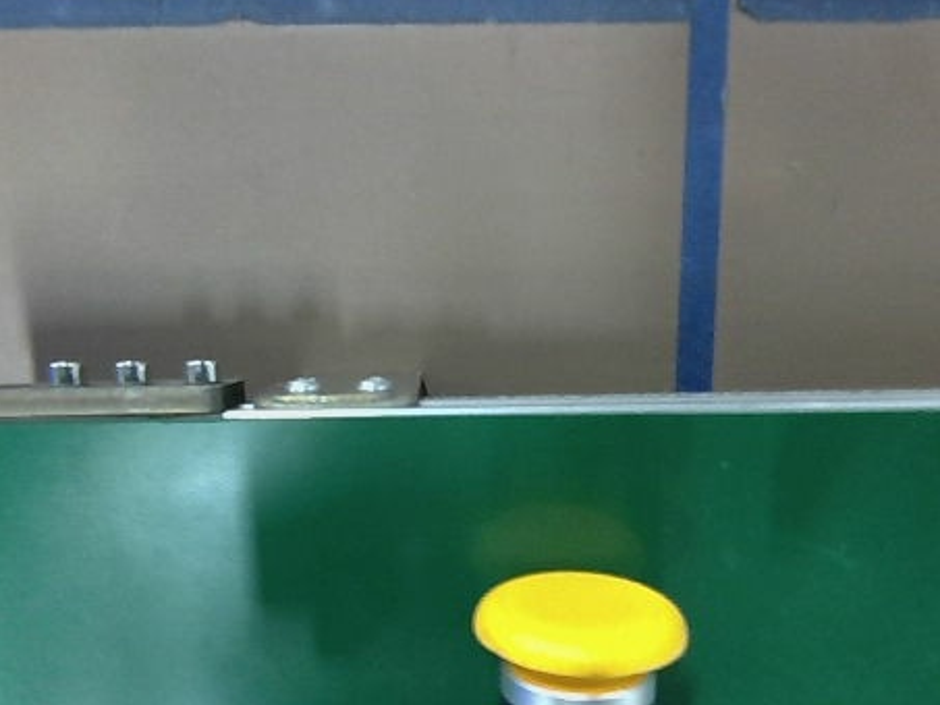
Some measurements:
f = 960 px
Measured from the camera, the yellow button is 187 mm away.
Measured along its longest side, the yellow button is about 43 mm.
